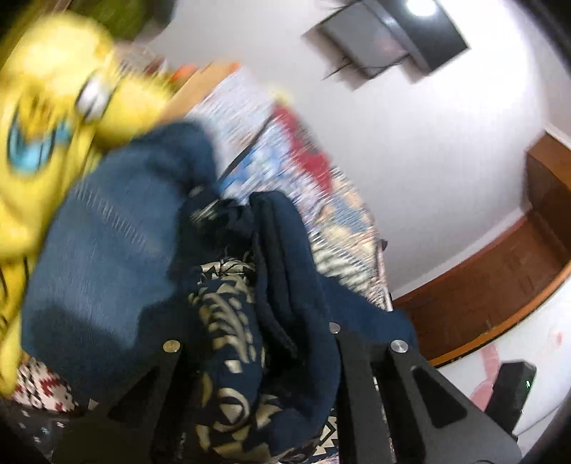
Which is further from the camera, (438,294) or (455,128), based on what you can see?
(438,294)

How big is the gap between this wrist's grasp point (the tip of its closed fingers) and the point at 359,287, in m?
0.29

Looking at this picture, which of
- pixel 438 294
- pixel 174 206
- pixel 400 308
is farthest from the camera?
pixel 400 308

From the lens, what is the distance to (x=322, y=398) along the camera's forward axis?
4.9 centimetres

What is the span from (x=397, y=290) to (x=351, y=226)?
6.564ft

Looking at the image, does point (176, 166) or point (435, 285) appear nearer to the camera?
point (176, 166)

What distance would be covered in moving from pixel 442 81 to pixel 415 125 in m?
0.35

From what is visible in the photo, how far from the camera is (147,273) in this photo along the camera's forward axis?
15.1 cm

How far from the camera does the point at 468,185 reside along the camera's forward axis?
1.19 m

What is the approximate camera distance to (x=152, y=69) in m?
0.40

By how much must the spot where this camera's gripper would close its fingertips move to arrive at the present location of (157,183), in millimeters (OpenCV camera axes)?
(-123, -81, 51)

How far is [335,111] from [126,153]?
1.11 meters

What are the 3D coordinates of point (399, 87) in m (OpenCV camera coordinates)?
(0.613, -0.765, 0.868)

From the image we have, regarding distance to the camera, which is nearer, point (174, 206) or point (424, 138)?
point (174, 206)

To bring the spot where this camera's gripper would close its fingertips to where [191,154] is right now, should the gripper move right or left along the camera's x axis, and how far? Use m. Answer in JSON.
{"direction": "left", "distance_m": 0.093}

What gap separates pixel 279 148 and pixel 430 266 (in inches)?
83.36

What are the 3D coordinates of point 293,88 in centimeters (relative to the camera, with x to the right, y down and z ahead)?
(4.1, -72.8, 94.8)

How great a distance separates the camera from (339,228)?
1.434ft

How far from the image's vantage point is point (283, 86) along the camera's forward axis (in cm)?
94.2

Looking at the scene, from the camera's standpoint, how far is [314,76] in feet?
2.95

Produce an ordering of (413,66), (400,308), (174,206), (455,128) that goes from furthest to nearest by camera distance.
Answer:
(400,308) > (455,128) > (413,66) > (174,206)

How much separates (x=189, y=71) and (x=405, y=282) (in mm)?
2371

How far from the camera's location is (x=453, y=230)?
1.49 metres

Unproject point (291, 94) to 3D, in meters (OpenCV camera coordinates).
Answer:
(0.032, -0.702, 0.973)

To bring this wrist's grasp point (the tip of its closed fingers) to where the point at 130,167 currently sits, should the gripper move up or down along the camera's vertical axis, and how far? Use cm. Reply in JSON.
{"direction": "up", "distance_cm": 9.2}

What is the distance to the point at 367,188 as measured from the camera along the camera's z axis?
4.335 feet

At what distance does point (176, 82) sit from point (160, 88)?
35 millimetres
